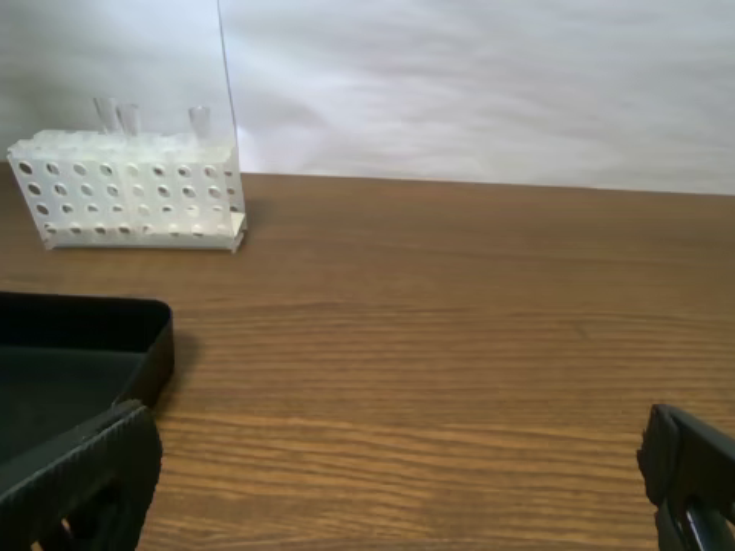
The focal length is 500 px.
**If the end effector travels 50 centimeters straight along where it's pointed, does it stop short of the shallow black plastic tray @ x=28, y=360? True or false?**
false

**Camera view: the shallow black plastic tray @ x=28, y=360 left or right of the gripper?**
left

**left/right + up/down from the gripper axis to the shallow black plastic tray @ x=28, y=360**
left: 25.9 centimeters; down: 13.7 centimeters

